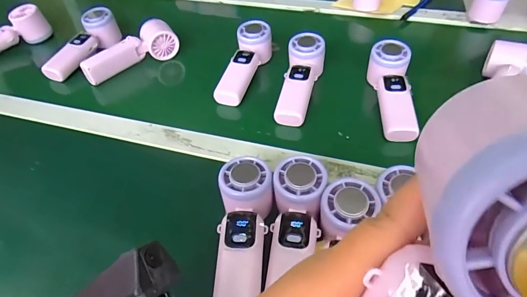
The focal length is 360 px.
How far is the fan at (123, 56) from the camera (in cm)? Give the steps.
Edge pixels: (89, 82), (172, 29)
Actual span ≈ 17.1 cm
Span in the image = √((172 - 89)² + (82 - 29)²) = 98 px
Depth = focal length × actual span / span in the image = 360 × 17.1 / 98 = 62.8 cm
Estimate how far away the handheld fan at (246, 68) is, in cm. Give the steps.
Edge pixels: (262, 20), (230, 106)
Actual span ≈ 14.8 cm
Span in the image = √((262 - 230)² + (106 - 20)²) = 92 px
Depth = focal length × actual span / span in the image = 360 × 14.8 / 92 = 57.9 cm
